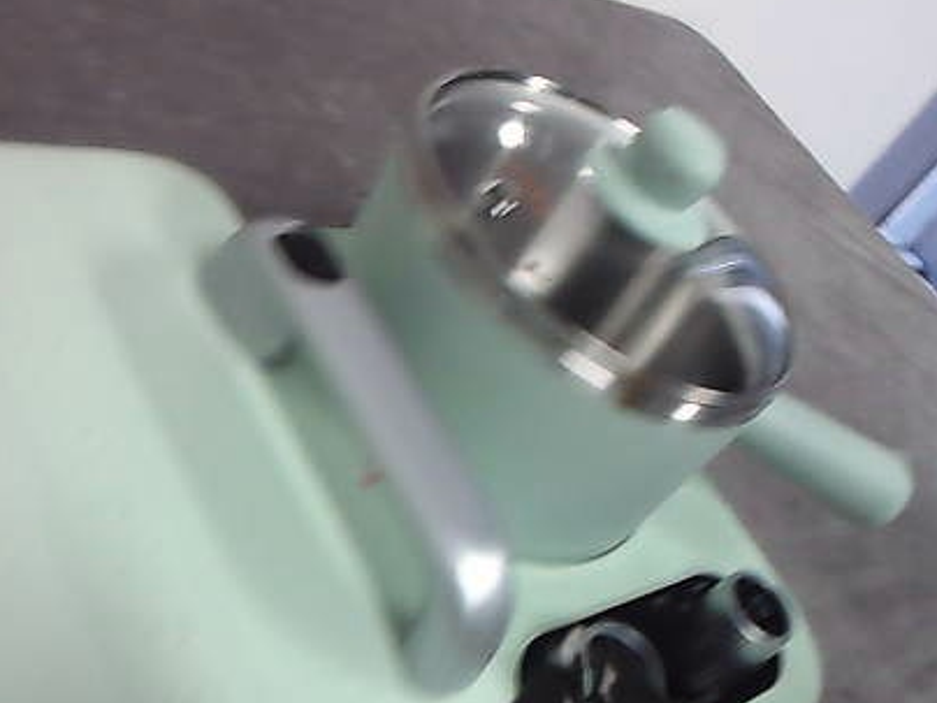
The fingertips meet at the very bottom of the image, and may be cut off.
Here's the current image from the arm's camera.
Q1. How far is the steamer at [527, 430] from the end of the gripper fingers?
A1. I'd put it at 20.4 cm.

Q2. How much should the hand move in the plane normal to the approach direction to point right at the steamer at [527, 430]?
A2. Move 2.0 cm to the left and 4.3 cm down.

